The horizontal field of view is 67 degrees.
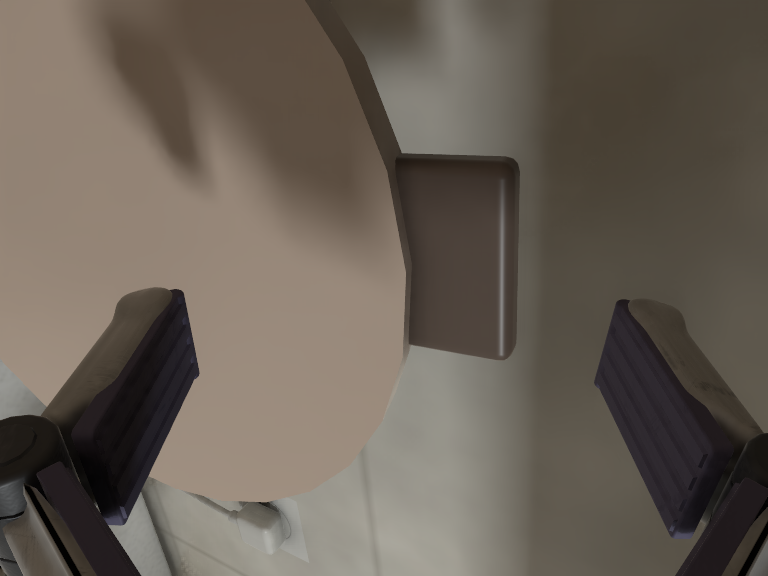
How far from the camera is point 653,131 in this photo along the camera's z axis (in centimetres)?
23.3

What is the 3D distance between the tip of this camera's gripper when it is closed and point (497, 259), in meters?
0.04

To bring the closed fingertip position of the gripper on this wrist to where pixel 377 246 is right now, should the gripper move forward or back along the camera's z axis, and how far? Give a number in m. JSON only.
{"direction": "forward", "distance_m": 0.026}

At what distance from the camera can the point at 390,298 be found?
16.8 cm

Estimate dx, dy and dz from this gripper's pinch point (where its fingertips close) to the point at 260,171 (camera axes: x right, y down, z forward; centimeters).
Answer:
(-3.9, -4.5, 3.2)

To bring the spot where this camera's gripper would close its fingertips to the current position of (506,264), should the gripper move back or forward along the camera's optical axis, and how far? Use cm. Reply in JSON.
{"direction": "forward", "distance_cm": 1.9}

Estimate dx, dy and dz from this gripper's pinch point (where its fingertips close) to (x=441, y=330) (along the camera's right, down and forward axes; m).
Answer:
(0.014, 0.002, 0.036)

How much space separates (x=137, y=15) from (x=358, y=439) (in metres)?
0.15

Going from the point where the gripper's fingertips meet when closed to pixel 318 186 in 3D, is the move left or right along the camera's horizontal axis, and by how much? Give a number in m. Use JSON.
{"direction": "left", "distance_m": 0.022}

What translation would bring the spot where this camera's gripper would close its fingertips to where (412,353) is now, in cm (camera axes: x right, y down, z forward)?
(1.4, 2.9, 21.7)

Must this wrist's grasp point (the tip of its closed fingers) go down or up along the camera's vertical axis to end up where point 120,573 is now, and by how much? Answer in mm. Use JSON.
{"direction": "down", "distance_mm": 25}

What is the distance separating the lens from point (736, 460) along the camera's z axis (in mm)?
98

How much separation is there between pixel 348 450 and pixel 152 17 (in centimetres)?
15.0

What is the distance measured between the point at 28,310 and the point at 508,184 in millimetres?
228

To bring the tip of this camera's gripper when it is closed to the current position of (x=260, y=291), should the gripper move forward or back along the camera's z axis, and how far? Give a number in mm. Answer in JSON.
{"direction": "forward", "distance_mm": 54}

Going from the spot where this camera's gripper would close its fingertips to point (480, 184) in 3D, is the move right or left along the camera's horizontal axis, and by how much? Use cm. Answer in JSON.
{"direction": "right", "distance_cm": 2.1}

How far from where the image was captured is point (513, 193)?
0.482 ft

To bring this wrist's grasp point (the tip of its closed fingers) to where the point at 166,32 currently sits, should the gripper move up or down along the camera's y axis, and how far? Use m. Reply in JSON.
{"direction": "up", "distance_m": 0.083}

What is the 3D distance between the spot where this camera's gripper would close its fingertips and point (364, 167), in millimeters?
47

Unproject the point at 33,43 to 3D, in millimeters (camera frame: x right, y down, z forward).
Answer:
(-113, -79, 186)
